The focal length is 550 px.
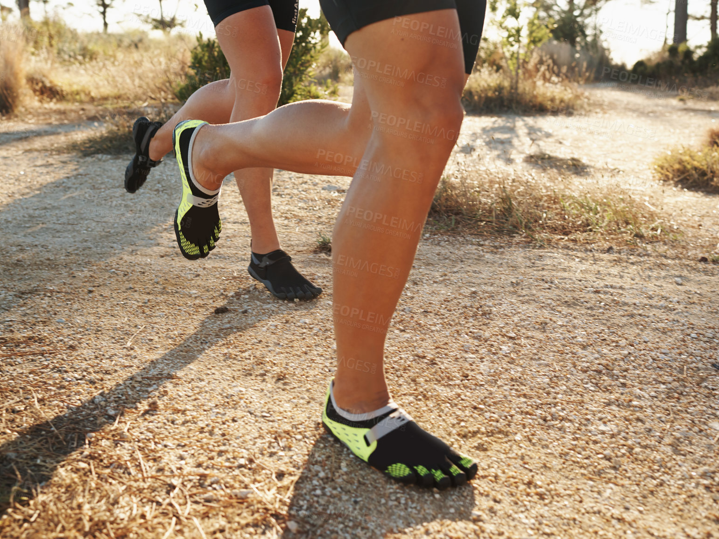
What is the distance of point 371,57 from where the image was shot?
115 centimetres

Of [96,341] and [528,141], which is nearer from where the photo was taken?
[96,341]

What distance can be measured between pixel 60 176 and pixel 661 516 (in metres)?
4.24

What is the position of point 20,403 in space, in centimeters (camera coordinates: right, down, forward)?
(-86, 34, 139)

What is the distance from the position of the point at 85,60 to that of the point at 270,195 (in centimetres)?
1090

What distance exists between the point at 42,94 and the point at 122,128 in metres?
4.32

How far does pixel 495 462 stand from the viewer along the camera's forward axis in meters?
1.33

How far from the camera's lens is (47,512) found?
3.45ft

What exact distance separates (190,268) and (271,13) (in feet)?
3.72

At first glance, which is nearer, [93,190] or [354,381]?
[354,381]

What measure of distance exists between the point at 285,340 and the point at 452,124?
991 millimetres

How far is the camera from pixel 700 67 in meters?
13.2

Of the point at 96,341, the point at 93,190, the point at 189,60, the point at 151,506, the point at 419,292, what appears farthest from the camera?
the point at 189,60

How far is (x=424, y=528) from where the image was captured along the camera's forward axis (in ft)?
3.67

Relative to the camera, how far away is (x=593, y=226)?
125 inches

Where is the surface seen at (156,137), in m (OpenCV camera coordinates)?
(-0.85, -0.55, 2.31)

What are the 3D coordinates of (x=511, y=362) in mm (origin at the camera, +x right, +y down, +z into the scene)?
(490, 301, 1792)

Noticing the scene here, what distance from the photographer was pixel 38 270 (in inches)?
91.7

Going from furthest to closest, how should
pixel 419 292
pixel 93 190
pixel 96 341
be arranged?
pixel 93 190 → pixel 419 292 → pixel 96 341

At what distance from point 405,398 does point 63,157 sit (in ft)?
14.0

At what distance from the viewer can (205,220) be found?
1953 mm

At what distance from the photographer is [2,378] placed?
58.5 inches

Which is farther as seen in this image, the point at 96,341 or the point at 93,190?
the point at 93,190
